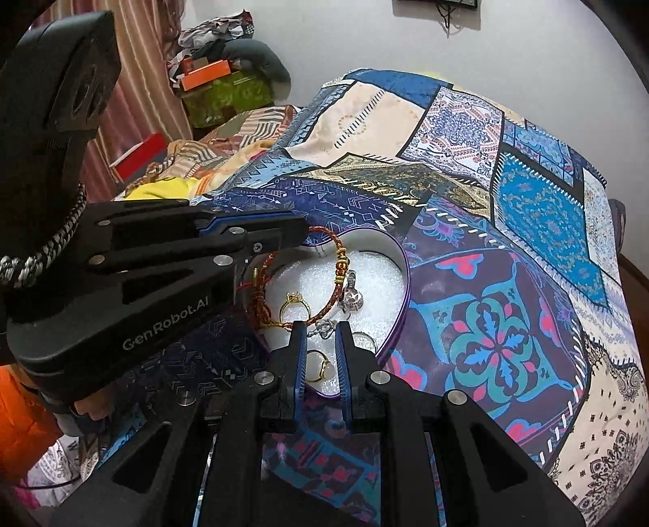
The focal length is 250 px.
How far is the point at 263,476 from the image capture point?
0.105m

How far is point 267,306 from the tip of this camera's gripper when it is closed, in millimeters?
39

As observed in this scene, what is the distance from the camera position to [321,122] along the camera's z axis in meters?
0.399

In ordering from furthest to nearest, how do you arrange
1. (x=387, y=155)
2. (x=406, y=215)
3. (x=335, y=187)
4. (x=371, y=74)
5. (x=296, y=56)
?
(x=296, y=56), (x=371, y=74), (x=387, y=155), (x=335, y=187), (x=406, y=215)

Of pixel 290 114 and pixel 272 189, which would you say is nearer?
pixel 272 189

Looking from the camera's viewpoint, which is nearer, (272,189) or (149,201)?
(149,201)

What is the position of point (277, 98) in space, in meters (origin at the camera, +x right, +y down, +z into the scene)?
(-0.264, -1.165, 1.418)

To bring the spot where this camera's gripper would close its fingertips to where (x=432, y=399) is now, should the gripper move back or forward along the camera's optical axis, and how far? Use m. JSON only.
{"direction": "back", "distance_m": 0.061}

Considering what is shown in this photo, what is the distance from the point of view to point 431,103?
419 mm

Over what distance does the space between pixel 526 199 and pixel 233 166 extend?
54.5cm

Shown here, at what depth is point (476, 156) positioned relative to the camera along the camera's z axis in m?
0.351

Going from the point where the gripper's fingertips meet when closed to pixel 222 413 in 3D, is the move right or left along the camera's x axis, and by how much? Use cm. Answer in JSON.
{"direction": "left", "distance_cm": 3.0}

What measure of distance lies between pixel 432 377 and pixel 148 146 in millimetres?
1241

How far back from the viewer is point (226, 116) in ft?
3.205

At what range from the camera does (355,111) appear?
0.418 metres

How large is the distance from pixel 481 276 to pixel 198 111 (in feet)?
5.592

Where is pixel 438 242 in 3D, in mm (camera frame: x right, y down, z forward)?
(87, -18, 164)

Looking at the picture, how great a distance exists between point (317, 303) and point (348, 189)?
4.64 inches

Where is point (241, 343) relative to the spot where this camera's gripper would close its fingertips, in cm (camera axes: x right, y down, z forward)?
(-5.1, 1.4, 2.8)

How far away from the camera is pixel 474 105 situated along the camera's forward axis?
39.4cm

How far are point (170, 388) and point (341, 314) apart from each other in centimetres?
12.9

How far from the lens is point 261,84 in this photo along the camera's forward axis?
1.246m

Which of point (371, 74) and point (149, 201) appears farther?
point (371, 74)

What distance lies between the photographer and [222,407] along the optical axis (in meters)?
0.066

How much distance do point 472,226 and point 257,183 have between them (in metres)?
0.216

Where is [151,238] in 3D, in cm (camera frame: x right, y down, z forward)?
(-8.4, -1.5, 10.8)

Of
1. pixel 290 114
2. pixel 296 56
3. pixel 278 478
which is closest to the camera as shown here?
pixel 278 478
